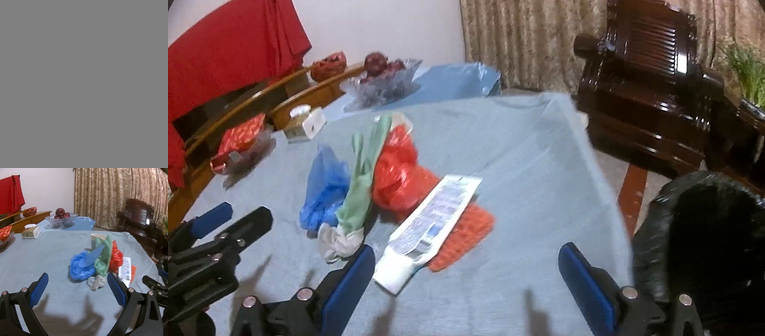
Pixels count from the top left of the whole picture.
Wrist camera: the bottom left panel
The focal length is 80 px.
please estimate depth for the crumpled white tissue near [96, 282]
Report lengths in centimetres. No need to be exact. In camera coordinates, the crumpled white tissue near [96, 282] has a depth of 19cm.
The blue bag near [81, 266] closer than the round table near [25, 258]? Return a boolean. True
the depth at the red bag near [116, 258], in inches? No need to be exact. Seen from the camera, the red bag near [116, 258] lies at a depth of 8in.
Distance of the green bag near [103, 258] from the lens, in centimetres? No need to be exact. From the lens, the green bag near [103, 258] is about 22cm away.
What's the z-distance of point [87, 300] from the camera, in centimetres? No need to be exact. Point [87, 300] sits 16cm from the camera.
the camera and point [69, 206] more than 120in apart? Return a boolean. False
